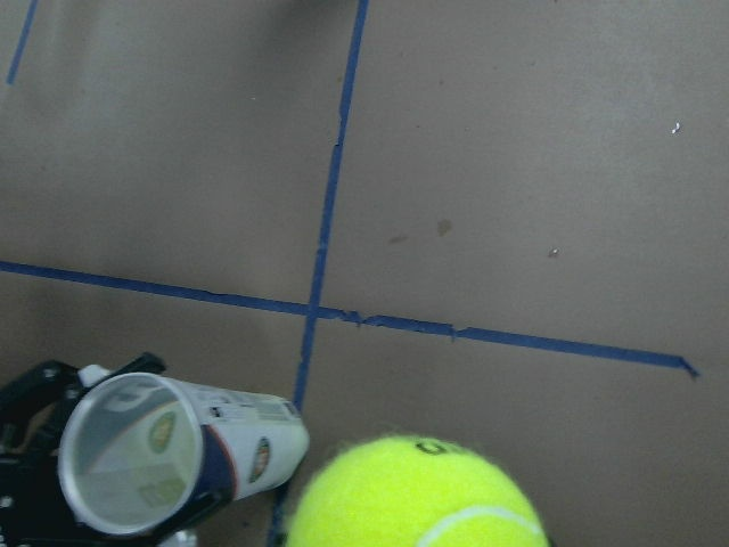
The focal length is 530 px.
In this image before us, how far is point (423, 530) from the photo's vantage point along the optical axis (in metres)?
0.107

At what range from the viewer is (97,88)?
57.3 centimetres

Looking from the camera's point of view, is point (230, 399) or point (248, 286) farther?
point (248, 286)

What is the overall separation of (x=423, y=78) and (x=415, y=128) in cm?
5.2

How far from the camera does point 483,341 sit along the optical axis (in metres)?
0.445

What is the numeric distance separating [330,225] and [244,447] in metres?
0.233

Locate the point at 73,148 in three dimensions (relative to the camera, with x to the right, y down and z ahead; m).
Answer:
(-0.313, -0.132, 0.563)

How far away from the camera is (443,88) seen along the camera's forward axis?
499mm

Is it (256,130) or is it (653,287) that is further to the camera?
(256,130)

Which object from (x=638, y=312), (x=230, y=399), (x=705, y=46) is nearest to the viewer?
(x=230, y=399)

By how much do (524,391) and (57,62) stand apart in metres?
0.604

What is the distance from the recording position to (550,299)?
44.2 centimetres

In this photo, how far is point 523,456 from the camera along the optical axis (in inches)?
16.59

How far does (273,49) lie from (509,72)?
23.8 cm

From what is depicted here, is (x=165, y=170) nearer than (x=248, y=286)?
No

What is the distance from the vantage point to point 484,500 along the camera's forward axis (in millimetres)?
115

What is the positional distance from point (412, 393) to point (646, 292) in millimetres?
209

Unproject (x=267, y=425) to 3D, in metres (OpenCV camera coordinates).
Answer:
(-0.067, 0.105, 0.360)

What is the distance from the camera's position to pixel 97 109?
0.567 metres

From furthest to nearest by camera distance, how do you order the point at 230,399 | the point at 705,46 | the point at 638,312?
the point at 705,46 → the point at 638,312 → the point at 230,399

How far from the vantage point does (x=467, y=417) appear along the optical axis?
0.435 metres

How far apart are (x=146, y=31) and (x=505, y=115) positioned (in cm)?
39.9

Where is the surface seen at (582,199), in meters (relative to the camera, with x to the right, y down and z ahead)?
(0.187, -0.062, 0.454)
